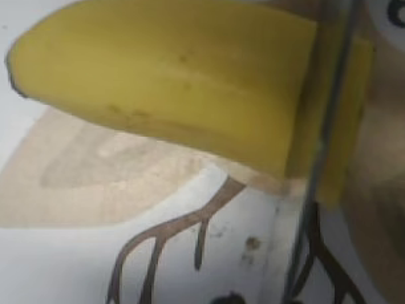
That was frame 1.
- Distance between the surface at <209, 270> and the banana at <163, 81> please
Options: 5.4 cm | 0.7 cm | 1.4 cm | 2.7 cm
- 5.4 cm
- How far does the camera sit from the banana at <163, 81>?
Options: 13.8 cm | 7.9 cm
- 13.8 cm
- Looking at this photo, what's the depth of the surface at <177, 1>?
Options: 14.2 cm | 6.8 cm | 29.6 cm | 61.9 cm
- 14.2 cm
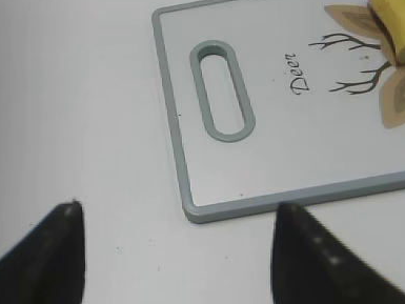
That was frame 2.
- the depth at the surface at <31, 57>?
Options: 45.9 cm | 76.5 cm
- 45.9 cm
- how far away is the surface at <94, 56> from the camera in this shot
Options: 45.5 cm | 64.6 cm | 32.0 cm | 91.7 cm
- 45.5 cm
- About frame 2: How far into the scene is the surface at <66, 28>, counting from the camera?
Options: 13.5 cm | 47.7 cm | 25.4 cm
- 47.7 cm
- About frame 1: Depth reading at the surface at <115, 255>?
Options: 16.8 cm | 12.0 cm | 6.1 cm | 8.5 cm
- 16.8 cm
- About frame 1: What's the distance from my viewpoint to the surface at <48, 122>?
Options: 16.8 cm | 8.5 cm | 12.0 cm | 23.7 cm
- 16.8 cm
